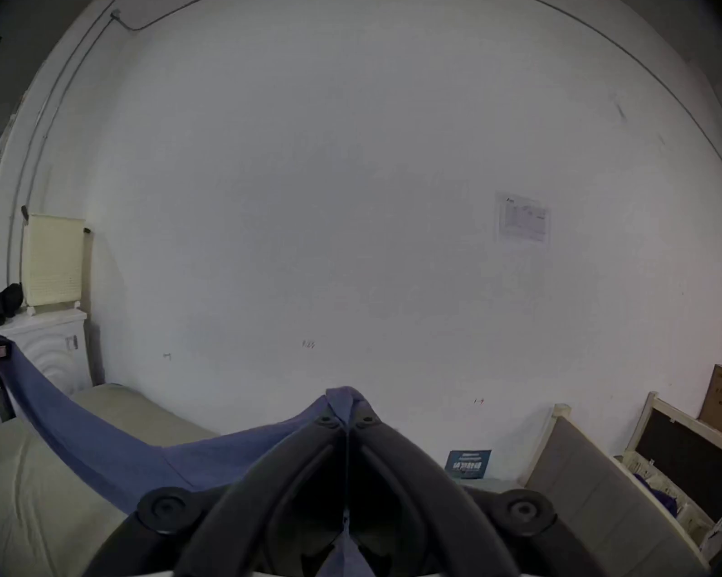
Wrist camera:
lens-to-pixel 371,338 distance:
80 cm
3D distance between pixel 575,324 and pixel 388,68:
118 cm
depth at pixel 490,192:
75 cm
